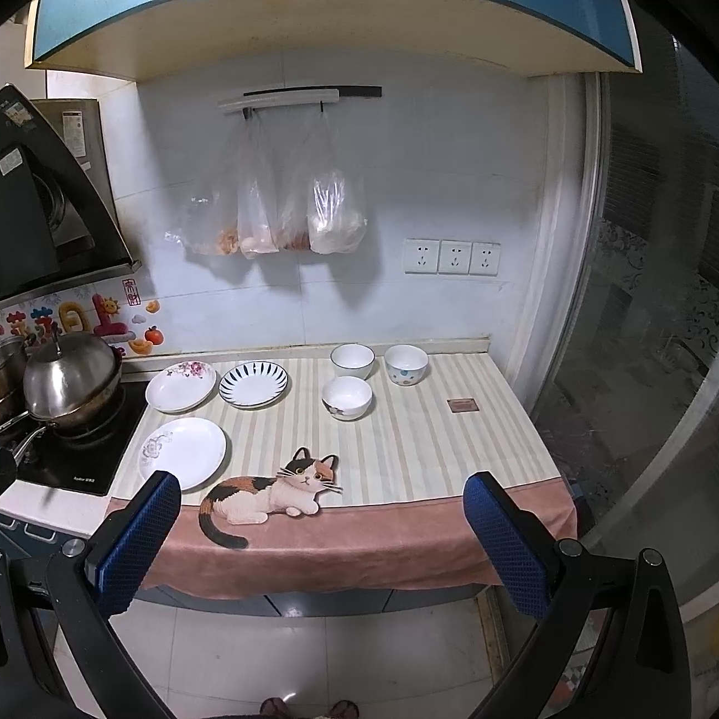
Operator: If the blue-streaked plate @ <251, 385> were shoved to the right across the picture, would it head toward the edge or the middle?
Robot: The middle.
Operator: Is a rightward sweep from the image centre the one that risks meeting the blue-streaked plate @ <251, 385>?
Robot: No.
